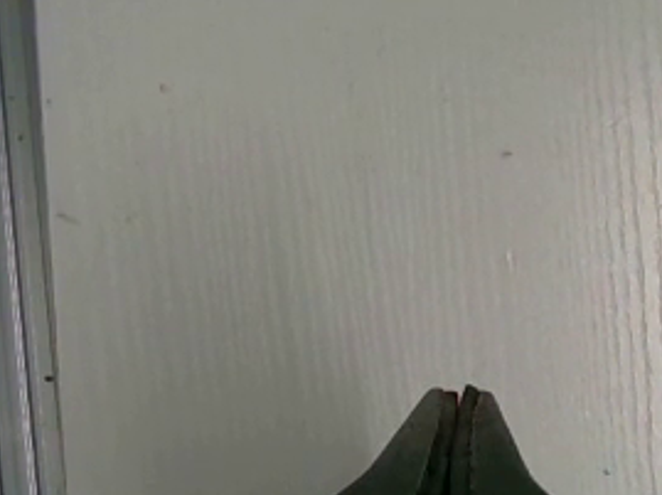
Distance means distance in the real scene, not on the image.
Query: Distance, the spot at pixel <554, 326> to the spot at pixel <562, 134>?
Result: 5.5 cm
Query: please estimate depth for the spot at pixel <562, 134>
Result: 27.1 cm
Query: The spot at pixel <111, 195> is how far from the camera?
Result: 29.3 cm
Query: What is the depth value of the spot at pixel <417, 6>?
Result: 28.5 cm
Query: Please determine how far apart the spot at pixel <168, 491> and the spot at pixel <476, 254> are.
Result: 10.8 cm
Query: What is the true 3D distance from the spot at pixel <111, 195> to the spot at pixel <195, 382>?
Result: 5.9 cm
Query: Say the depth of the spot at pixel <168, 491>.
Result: 27.7 cm
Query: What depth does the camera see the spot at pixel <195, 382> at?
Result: 28.0 cm
